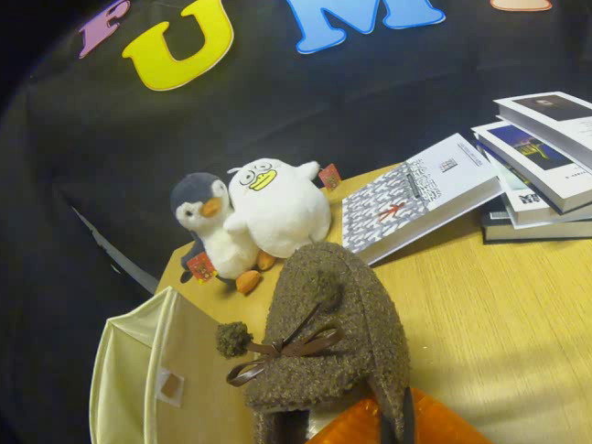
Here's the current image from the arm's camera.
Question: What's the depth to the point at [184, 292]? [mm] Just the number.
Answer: 625

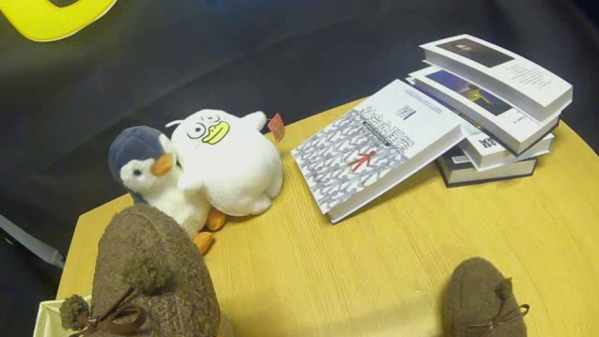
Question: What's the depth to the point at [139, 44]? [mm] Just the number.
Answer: 502

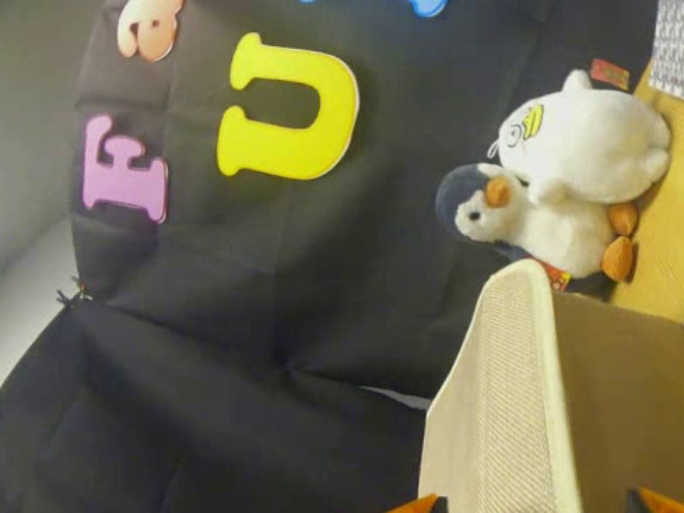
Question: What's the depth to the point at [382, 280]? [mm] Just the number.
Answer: 835

